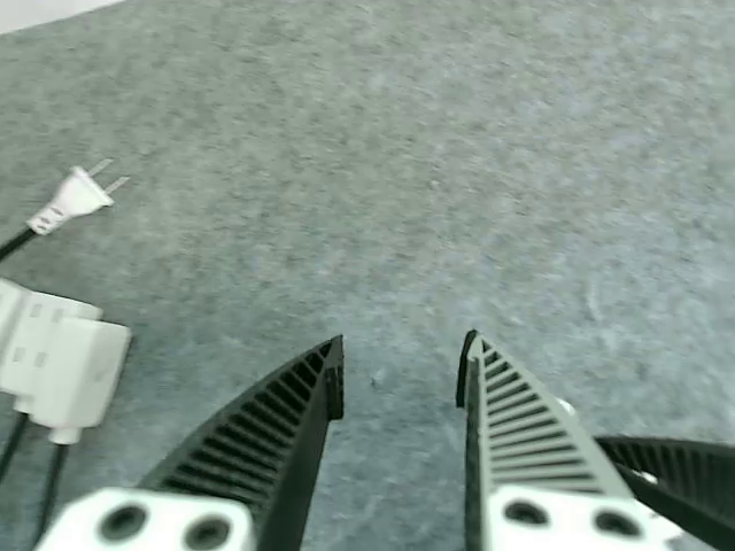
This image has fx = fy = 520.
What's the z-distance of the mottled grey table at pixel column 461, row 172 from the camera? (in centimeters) 26.5 cm, roughly.
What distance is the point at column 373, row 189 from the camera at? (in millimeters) I'd estimate 268 mm.
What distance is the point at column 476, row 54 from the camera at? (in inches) Approximately 11.1 in.
